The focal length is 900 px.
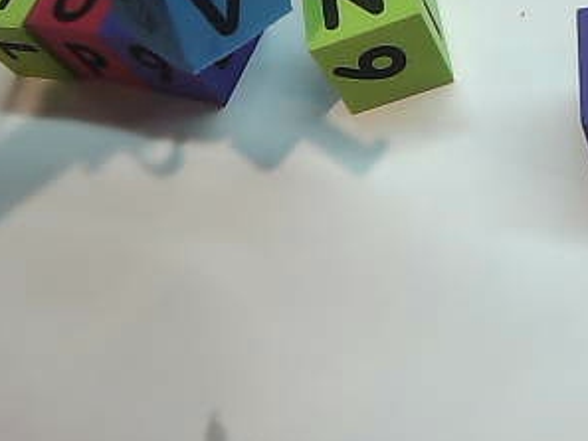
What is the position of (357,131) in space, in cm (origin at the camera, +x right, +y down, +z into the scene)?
(2.8, -4.0, 40.1)

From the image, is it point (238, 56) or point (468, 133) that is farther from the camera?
point (238, 56)

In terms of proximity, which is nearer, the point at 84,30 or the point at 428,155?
the point at 428,155

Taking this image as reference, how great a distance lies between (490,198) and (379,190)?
4.9 centimetres

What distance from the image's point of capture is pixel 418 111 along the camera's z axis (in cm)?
39.2

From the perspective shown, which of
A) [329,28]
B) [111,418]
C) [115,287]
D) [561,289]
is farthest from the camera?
[115,287]

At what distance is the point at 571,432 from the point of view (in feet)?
1.014

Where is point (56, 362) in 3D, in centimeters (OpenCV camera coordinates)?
(-10.6, 6.3, 41.5)

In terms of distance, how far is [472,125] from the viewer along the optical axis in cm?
37.7

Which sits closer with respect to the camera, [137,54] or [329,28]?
[329,28]

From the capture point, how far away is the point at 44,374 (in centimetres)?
41.5

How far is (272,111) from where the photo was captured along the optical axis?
0.427m

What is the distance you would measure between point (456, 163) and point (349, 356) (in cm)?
9.1

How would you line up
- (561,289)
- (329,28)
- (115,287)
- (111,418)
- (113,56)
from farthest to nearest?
(113,56) → (115,287) → (111,418) → (329,28) → (561,289)

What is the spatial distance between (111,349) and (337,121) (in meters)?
0.142

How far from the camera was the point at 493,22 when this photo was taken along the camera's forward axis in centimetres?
39.6

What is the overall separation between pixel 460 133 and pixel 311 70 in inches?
3.44

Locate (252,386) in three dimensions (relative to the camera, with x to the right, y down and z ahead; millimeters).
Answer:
(-16, 66, 368)

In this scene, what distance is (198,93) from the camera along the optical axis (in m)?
0.443

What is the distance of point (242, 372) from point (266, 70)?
152mm

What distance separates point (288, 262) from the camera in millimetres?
386

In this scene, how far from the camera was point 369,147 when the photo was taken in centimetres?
39.5

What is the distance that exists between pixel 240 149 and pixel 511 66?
0.431 ft
